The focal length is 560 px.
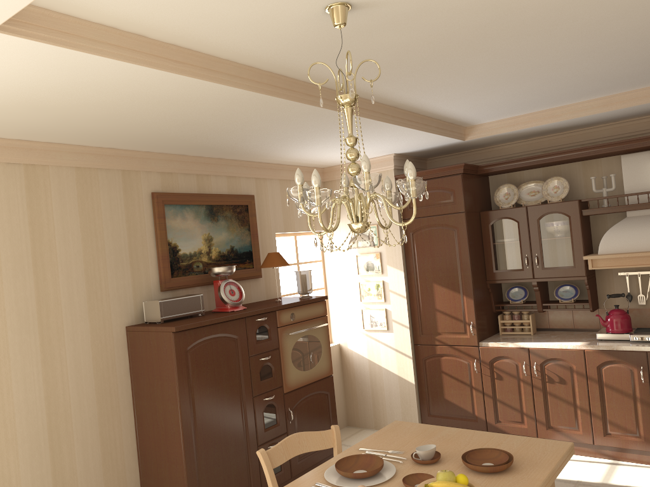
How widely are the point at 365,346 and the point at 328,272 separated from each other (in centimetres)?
80

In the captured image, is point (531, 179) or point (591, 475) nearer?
point (591, 475)

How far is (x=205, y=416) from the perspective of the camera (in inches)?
137

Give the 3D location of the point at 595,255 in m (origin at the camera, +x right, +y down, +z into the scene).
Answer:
(2.01, 0.09, 4.19)

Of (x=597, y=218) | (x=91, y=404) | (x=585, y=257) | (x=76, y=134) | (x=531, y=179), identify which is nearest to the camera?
(x=76, y=134)

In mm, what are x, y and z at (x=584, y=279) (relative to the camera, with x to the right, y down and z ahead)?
(2027, 285, 4390)

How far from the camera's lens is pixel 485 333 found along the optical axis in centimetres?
477

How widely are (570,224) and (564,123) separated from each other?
2.58 feet

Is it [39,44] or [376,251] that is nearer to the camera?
[39,44]

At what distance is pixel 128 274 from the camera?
369 cm

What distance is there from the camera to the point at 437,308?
484 cm

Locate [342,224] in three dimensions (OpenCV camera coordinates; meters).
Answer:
(0.17, -0.18, 5.35)

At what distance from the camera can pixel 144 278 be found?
12.4 feet

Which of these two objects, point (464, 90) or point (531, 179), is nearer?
point (464, 90)

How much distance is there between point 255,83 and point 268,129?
2.76 feet

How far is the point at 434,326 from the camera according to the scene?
4.87m

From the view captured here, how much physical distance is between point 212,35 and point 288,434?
289 cm

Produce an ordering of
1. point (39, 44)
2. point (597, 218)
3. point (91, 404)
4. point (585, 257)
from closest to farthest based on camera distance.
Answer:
point (39, 44)
point (91, 404)
point (585, 257)
point (597, 218)

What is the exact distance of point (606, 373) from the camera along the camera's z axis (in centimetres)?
406

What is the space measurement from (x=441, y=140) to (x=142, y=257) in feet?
8.05

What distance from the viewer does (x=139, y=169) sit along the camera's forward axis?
12.5 ft

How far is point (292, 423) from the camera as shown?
4.10 metres

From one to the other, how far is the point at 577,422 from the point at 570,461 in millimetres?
286
